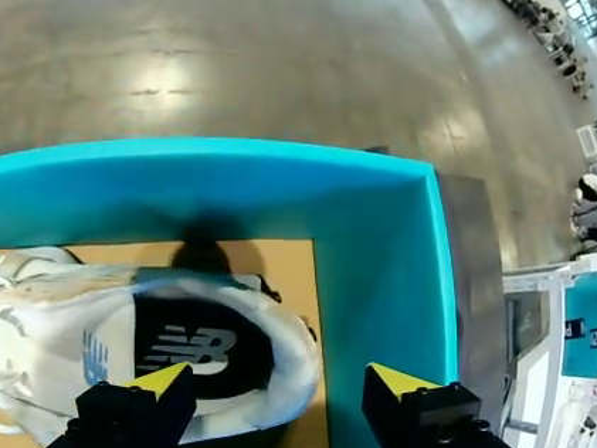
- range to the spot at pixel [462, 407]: 0.063 metres.
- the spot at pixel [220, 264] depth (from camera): 0.217 metres.
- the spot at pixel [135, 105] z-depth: 1.011 metres.
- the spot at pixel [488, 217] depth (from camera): 0.391 metres.
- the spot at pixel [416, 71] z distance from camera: 1.767 metres.
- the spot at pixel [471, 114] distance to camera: 1.944 metres.
